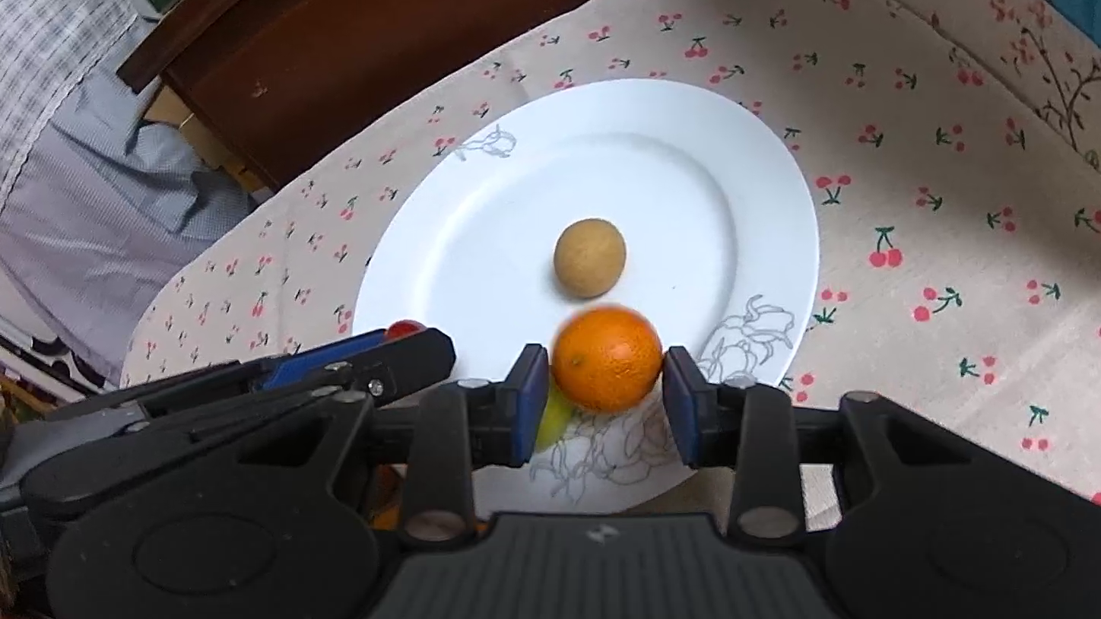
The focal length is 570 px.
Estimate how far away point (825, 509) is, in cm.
14.0
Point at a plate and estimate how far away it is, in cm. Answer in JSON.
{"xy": [670, 186], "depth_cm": 23.8}
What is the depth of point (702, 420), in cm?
10.0
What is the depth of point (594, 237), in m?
0.209
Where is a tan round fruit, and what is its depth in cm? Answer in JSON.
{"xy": [590, 258], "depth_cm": 20.8}
